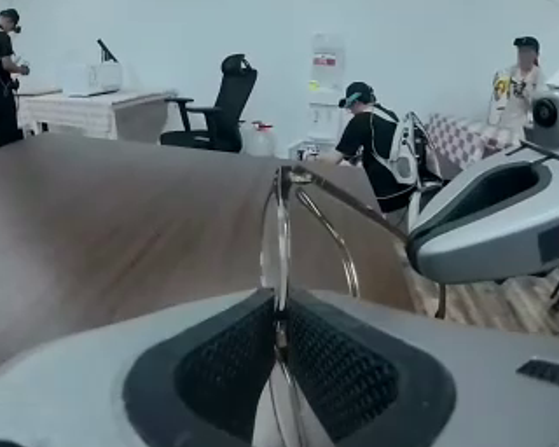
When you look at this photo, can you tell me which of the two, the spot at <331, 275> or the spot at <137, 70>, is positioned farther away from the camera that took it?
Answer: spot at <137, 70>
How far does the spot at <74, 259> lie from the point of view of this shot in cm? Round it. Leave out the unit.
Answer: 34
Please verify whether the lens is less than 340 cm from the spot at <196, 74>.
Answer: yes
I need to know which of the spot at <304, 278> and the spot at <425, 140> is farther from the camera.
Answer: spot at <425, 140>
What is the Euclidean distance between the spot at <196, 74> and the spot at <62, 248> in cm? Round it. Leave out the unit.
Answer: 240
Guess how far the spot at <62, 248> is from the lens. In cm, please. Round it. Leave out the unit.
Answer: 35
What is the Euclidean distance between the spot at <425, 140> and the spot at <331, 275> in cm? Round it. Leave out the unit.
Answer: 132
